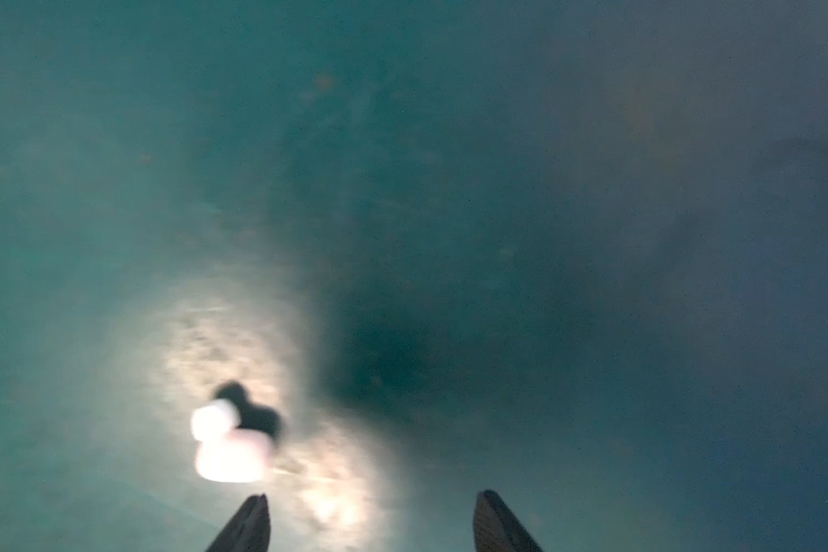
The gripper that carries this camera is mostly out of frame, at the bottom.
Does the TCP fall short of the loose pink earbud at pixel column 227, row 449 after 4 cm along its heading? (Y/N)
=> N
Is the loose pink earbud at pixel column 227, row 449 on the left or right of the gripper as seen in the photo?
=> Left
